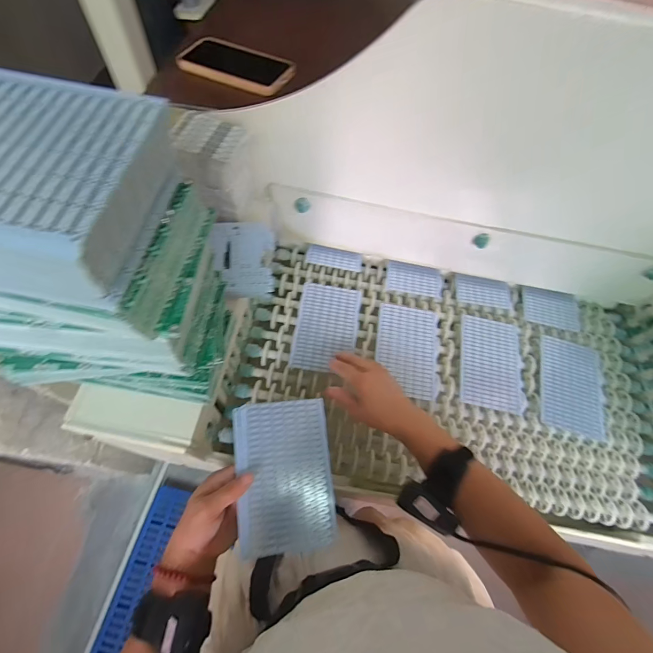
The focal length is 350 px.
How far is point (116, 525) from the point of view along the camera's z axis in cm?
124.9

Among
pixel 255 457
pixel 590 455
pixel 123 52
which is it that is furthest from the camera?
pixel 590 455

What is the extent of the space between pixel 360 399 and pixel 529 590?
25.5 centimetres

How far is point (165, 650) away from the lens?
1.030 feet

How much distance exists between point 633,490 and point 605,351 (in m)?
0.235

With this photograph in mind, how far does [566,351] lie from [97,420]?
729mm

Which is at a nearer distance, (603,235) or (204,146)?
(204,146)

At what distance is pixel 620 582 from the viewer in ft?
4.068

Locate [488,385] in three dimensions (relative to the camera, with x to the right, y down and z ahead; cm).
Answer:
(27.1, 9.8, 58.3)

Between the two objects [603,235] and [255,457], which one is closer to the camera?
[255,457]

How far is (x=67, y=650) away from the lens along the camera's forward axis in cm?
111.1

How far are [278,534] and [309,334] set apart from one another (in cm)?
29.7

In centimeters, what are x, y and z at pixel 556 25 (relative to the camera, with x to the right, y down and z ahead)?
(33.8, -44.3, 51.4)

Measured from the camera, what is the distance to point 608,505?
1.690 feet

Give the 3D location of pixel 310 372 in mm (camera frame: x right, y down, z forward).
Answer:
(-26, 75, 566)

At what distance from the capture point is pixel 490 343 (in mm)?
612

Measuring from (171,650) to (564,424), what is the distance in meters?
0.591

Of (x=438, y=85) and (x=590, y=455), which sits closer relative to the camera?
(x=438, y=85)

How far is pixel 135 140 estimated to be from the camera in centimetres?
16.8

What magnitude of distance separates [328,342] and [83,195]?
1.494 ft

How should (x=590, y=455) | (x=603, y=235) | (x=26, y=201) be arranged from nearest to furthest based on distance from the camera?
(x=26, y=201) → (x=590, y=455) → (x=603, y=235)

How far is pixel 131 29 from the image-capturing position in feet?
1.504

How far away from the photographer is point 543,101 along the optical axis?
0.607 m
